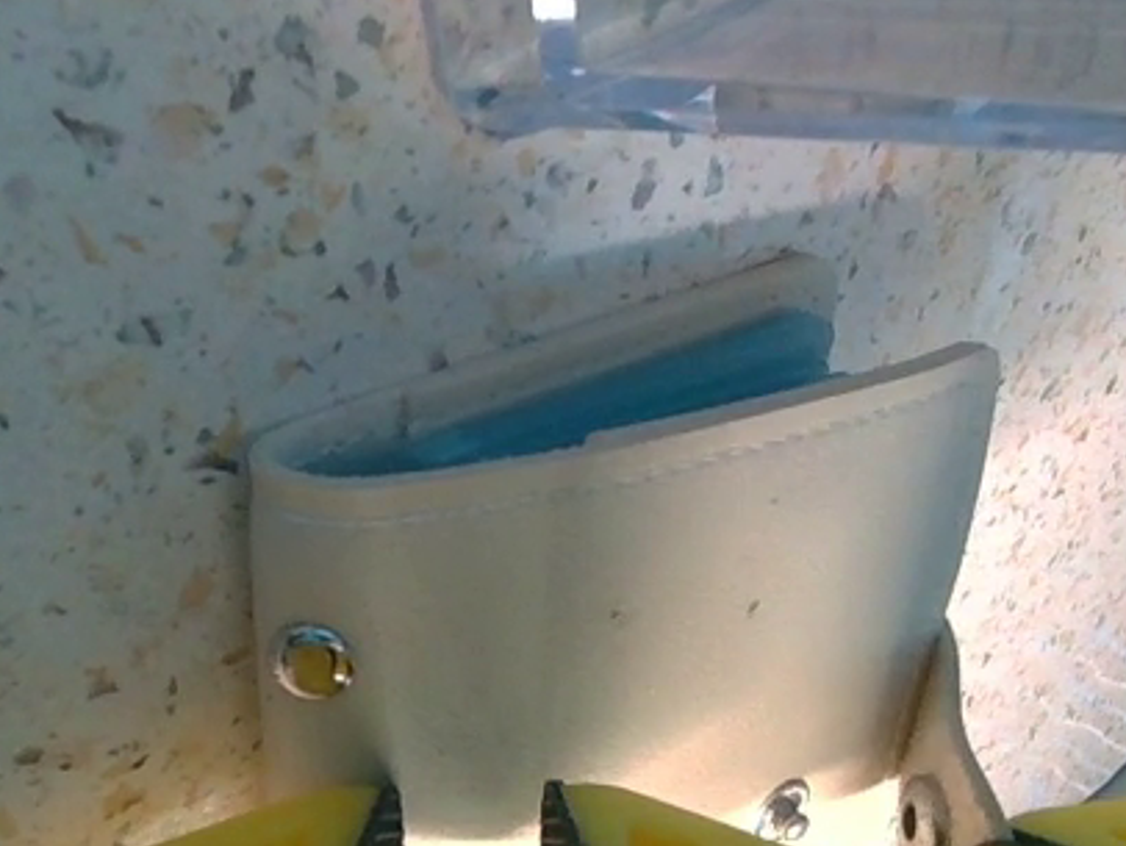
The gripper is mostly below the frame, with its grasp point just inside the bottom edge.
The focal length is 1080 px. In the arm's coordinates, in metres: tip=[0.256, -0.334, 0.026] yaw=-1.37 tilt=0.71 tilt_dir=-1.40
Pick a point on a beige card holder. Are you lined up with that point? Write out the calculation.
Beige card holder: pixel (683, 608)
Spot straight below the gripper: (457, 827)
Offset right in the picture ~ 0.023 m
Offset up in the picture ~ 0.015 m
Picture right, in the arm's axes = (cos(yaw), sin(yaw)) = (cos(-1.37), sin(-1.37)) = (0.199, -0.980)
Picture up, in the arm's axes = (-sin(yaw), cos(yaw)) = (0.980, 0.199)
Move = offset right * picture right + offset up * picture up = 0.023 * (0.199, -0.980) + 0.015 * (0.980, 0.199) = (0.019, -0.020) m
Goal = tip + move = (0.256, -0.334) + (0.019, -0.020) = (0.275, -0.354) m
Length of the move = sqrt(0.019**2 + (-0.020)**2) = 0.028 m
Lined up (within 0.02 m)? 0.028 >= 0.02, so no
